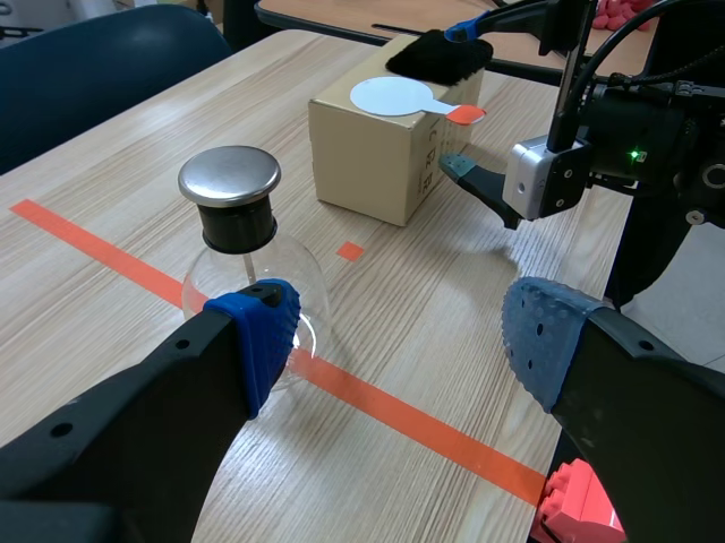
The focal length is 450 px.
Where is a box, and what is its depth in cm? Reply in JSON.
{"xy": [376, 169], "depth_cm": 38.0}
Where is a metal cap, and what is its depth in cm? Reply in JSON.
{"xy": [235, 175], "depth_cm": 21.4}
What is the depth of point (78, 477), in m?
0.06
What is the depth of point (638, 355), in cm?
8.5
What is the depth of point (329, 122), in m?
0.37
